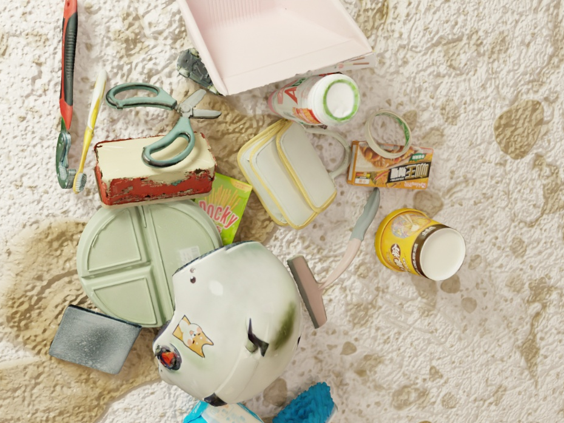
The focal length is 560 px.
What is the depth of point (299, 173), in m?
0.879
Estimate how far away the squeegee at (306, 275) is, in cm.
94.2
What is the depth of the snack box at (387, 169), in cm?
97.5
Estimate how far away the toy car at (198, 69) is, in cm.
84.1
